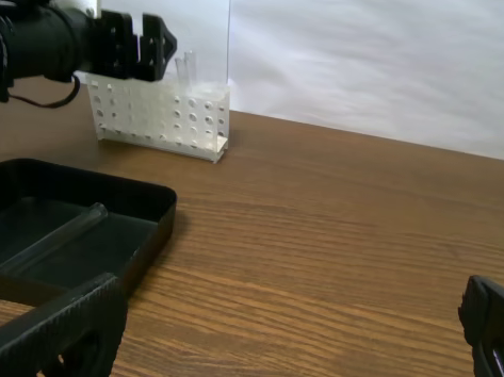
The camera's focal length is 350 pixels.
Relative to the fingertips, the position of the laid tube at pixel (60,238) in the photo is higher.
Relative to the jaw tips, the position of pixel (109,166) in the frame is higher.
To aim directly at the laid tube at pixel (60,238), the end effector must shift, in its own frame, down.
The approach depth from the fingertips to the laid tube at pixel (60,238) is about 191 millimeters.
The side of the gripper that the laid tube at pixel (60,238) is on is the left.
